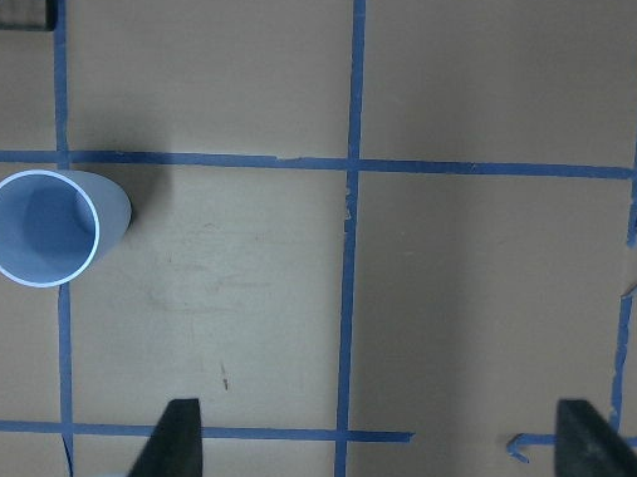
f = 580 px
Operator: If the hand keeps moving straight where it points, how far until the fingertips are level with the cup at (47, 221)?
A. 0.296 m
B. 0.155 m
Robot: A
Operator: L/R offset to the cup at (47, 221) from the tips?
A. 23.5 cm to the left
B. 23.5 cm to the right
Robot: A
